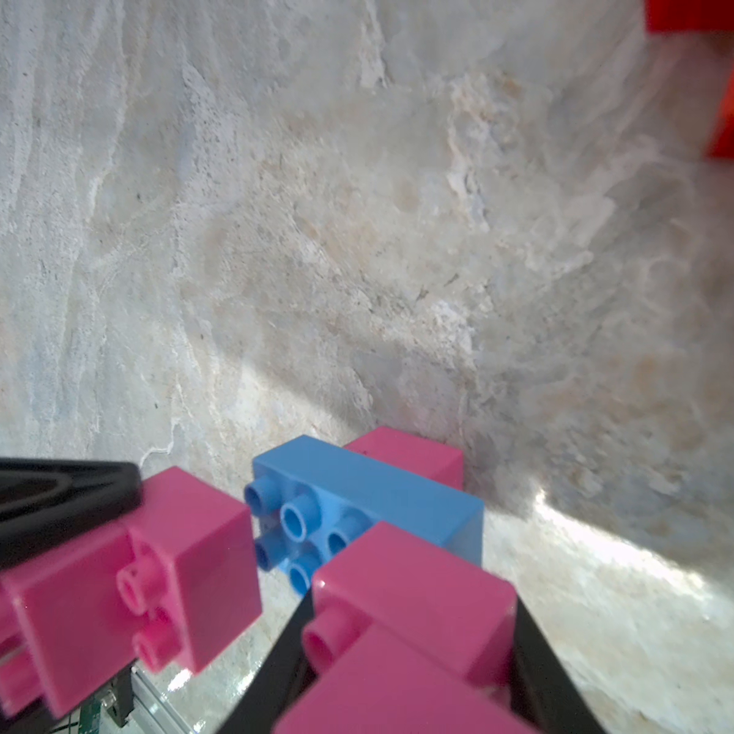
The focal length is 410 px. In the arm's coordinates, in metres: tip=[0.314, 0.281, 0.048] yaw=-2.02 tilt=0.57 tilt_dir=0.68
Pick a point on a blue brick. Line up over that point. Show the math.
Blue brick: pixel (386, 496)
Going straight down, the gripper lands at: (482, 522)
Error right in the image: about -0.012 m
Error up in the image: about 0.021 m
Image right, in the arm's axes = (cos(yaw), sin(yaw)) = (cos(-2.02), sin(-2.02)) = (-0.434, -0.901)
Image up, in the arm's axes = (-sin(yaw), cos(yaw)) = (0.901, -0.434)
Move = error right * image right + error up * image up = -0.012 * (-0.434, -0.901) + 0.021 * (0.901, -0.434) = (0.024, 0.002) m
New position = tip + move = (0.314, 0.281) + (0.024, 0.002) = (0.338, 0.283) m
Length of the move = sqrt(0.024^2 + 0.002^2) = 0.024 m
Lined up to begin with (within 0.02 m)? 0.024 >= 0.02, so no
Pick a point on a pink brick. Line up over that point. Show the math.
Pink brick: pixel (131, 585)
Going straight down, the gripper lands at: (482, 522)
Error right in the image: about -0.046 m
Error up in the image: about 0.012 m (as if seen from straight overhead; perspective puts the point's pixel below the landing spot)
Image right, in the arm's axes = (cos(yaw), sin(yaw)) = (cos(-2.02), sin(-2.02)) = (-0.434, -0.901)
Image up, in the arm's axes = (-sin(yaw), cos(yaw)) = (0.901, -0.434)
Move = error right * image right + error up * image up = -0.046 * (-0.434, -0.901) + 0.012 * (0.901, -0.434) = (0.031, 0.036) m
New position = tip + move = (0.314, 0.281) + (0.031, 0.036) = (0.345, 0.317) m
Length of the move = sqrt(0.031^2 + 0.036^2) = 0.048 m
Lined up to begin with (within 0.02 m)? 0.048 >= 0.02, so no
